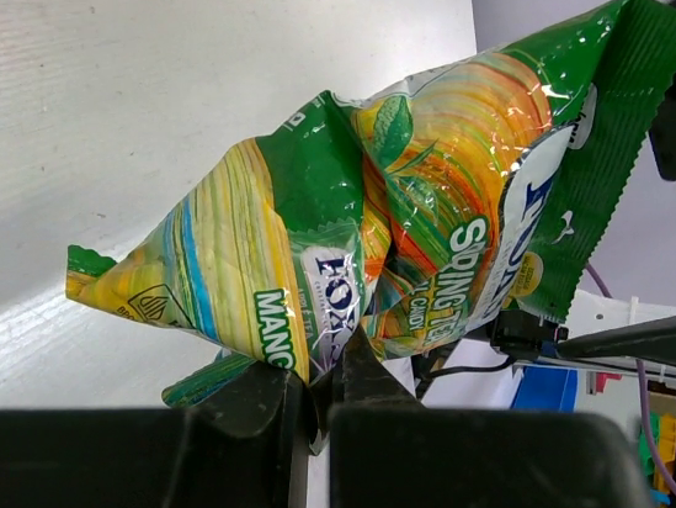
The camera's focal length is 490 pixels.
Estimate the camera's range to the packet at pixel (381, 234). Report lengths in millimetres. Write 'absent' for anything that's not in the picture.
111 mm
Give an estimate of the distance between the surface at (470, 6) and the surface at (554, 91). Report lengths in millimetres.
614 mm
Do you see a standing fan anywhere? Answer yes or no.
no
